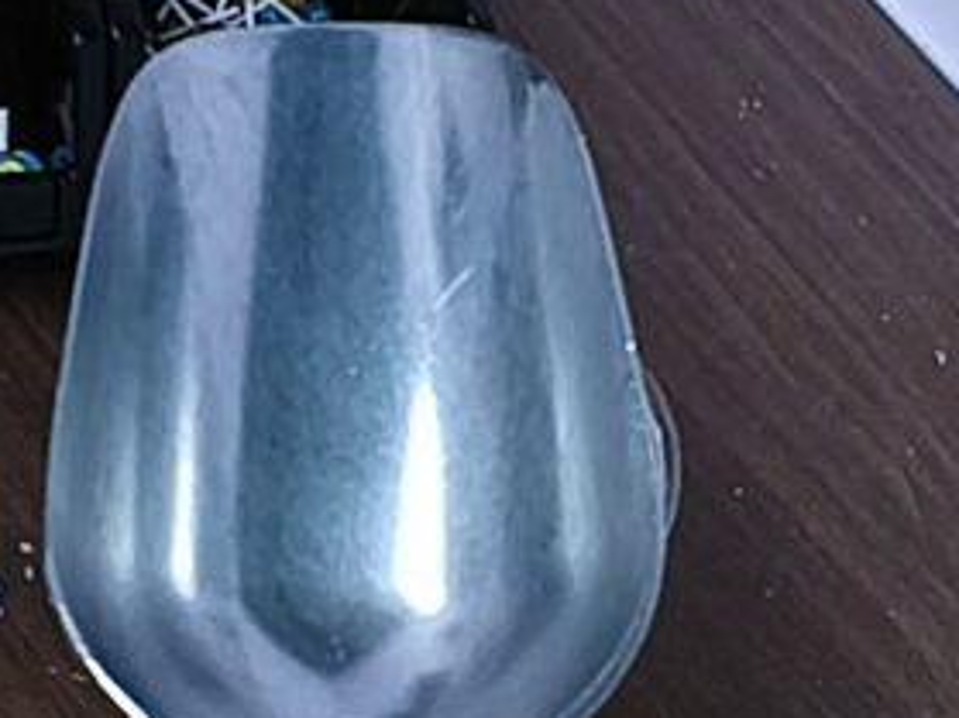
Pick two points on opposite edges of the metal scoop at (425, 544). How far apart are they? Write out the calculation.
Physical size ~ 5.7 cm
Edge pixels: (49, 544), (665, 544)
Size in pixels = 665 - 49 = 616 px
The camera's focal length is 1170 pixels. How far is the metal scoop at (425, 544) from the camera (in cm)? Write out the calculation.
Distance = focal length * physical size / size in pixels = 1170 * 5.7 / 616 = 10.8 cm
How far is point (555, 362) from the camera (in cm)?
12.1
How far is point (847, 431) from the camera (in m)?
0.41
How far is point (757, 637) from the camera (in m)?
0.36
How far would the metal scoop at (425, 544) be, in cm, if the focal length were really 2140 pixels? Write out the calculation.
Distance = focal length * physical size / size in pixels = 2140 * 5.7 / 616 = 19.8 cm
